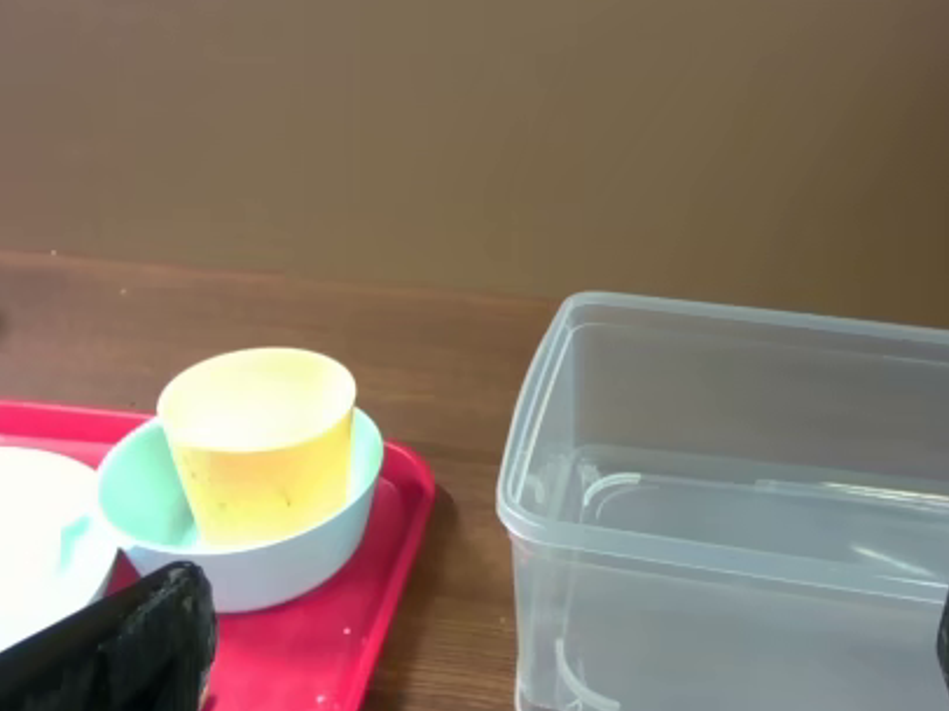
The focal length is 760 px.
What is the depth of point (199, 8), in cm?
55.0
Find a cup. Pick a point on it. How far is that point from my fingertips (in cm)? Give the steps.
Where the fingertips would meet: pixel (576, 601), depth ≈ 9.5 cm
Cup: pixel (253, 408), depth ≈ 31.6 cm
Ahead = object depth - fingertip depth = 31.6 - 9.5 = 22.1 cm
Right of the fingertips ≈ -13.5 cm
Down from the fingertips ≈ 0.1 cm
Distance = sqrt(ahead^2 + right^2 + down^2) = sqrt(22.1^2 + (-13.5)^2 + 0.1^2) = 25.9 cm
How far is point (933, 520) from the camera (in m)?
0.400
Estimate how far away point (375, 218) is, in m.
0.611
